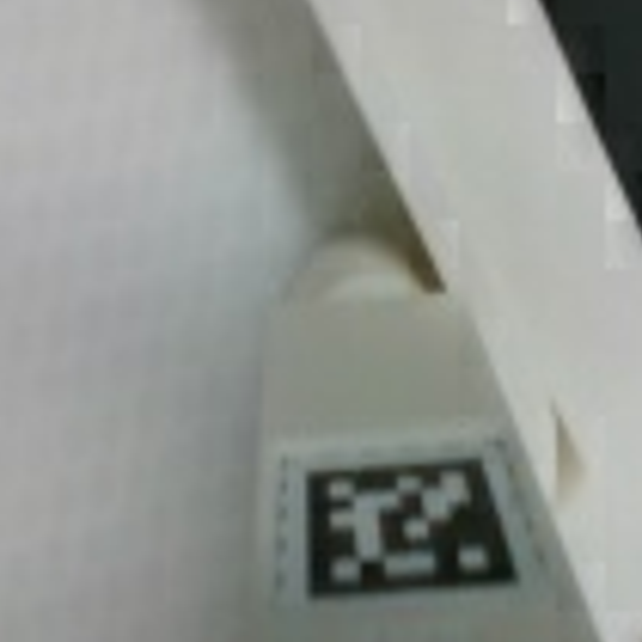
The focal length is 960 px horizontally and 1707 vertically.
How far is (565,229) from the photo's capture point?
0.502 feet

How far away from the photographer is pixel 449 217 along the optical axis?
152 mm

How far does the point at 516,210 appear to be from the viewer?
6.00 inches

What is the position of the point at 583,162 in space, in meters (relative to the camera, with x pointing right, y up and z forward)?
(0.042, 0.014, 0.152)

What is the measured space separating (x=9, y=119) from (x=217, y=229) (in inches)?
1.47

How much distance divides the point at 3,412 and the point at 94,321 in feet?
0.063

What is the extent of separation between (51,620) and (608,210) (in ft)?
0.357

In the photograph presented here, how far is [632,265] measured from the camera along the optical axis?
0.154 m

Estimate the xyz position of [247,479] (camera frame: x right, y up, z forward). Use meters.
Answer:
(-0.014, -0.017, 0.181)

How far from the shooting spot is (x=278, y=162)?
0.573 feet

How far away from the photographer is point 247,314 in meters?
0.178

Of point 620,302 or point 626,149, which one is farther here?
point 626,149

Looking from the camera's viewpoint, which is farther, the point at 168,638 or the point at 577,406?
the point at 168,638

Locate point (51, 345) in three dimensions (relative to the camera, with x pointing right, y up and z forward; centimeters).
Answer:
(-4.8, -0.3, 17.7)

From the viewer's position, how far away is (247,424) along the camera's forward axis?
0.590 ft

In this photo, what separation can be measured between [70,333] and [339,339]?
73 millimetres

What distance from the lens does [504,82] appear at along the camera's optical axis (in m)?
0.150

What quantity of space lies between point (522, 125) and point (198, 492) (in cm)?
7.2

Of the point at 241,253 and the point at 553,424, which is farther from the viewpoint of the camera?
the point at 241,253

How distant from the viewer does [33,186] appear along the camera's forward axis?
0.174 m

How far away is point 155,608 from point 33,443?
0.028 metres
